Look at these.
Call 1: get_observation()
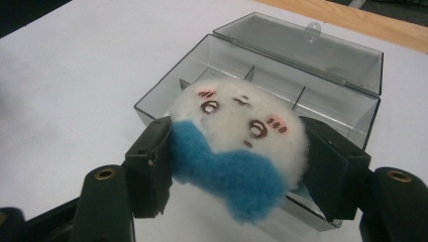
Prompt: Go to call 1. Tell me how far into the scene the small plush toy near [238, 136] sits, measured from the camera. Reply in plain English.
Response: 0.068 meters, roughly.

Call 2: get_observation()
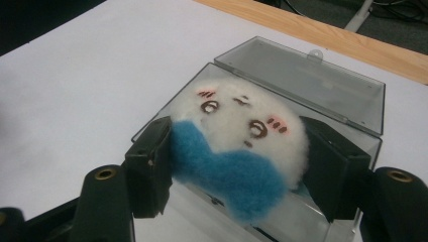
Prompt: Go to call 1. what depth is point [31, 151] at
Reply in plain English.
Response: Depth: 0.228 meters.

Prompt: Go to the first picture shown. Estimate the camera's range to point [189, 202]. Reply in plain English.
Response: Depth: 0.193 meters.

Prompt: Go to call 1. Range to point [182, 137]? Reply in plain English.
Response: That's 0.077 meters.

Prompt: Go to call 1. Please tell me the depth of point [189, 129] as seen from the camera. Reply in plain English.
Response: That's 0.075 meters.

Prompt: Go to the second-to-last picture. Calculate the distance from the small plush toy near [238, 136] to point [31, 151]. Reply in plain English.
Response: Around 0.256 meters, point to point.

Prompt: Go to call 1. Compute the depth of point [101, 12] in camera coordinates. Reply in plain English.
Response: The camera is 0.369 meters from point [101, 12].

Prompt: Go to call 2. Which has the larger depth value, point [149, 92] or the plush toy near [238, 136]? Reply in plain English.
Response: Point [149, 92].

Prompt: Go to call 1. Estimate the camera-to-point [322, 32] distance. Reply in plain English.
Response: I'd estimate 0.314 meters.

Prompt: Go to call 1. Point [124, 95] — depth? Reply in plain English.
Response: Estimated at 0.265 meters.

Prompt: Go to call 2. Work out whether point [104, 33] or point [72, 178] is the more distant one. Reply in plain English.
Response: Point [104, 33] sits farther back.

